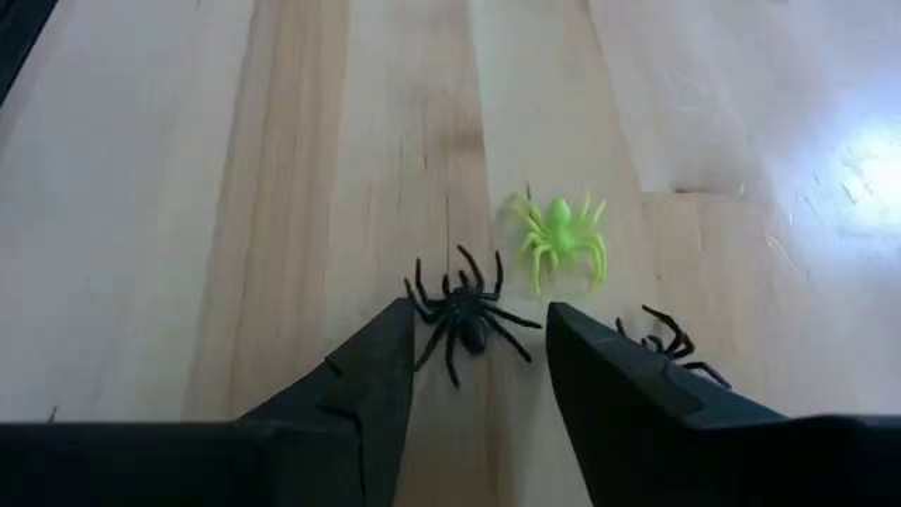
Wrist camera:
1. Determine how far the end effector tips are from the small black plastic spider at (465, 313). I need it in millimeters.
8 mm
